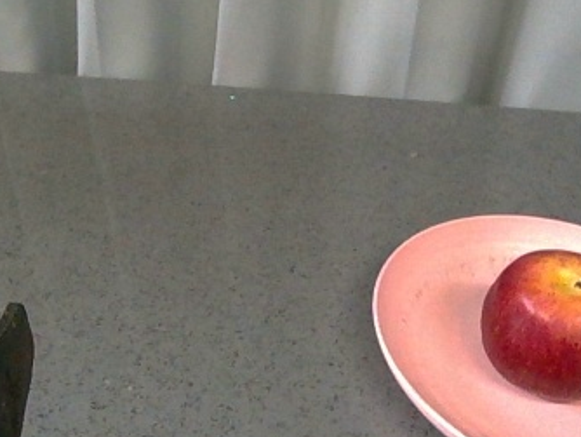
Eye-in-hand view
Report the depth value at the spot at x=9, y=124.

663 millimetres

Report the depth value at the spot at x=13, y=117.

674 millimetres

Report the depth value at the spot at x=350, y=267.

499 millimetres

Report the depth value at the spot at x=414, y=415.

392 millimetres

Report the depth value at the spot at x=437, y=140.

668 millimetres

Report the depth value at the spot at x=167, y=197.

565 millimetres

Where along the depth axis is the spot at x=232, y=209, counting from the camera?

552 millimetres

